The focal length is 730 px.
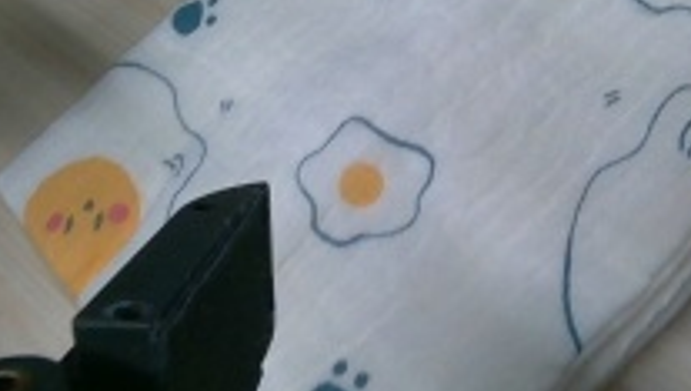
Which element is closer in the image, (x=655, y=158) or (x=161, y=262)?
(x=161, y=262)

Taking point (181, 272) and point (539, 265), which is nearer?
point (181, 272)

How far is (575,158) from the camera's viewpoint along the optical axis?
0.148 meters

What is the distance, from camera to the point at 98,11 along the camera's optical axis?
0.783ft

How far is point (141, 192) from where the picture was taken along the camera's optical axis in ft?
0.606

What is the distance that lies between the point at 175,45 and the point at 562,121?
11.0cm

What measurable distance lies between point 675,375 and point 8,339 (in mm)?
160

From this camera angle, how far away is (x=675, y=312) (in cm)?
13.7

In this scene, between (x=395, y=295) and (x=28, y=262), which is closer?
(x=395, y=295)

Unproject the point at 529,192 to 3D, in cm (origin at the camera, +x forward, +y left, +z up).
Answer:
(14.9, -3.9, 0.1)

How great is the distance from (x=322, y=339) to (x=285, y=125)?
0.053 m

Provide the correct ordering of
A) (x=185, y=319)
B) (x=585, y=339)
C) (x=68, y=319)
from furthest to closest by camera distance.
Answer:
(x=68, y=319) > (x=585, y=339) > (x=185, y=319)

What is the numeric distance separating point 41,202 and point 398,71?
0.097 metres

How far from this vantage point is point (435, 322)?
0.470 feet

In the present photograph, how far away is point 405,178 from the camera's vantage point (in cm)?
15.8

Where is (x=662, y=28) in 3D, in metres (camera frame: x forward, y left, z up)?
(0.151, -0.069, 0.037)

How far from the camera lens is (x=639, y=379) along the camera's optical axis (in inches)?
5.55

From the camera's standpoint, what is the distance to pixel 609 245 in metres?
0.138

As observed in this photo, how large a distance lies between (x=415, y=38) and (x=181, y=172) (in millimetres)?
66

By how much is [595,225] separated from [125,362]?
10.5 centimetres

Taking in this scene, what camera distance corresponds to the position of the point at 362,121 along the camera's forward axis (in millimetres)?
164

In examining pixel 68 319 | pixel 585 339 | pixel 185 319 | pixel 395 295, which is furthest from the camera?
pixel 68 319

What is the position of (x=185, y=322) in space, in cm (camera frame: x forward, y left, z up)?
(6.5, 1.3, -1.1)
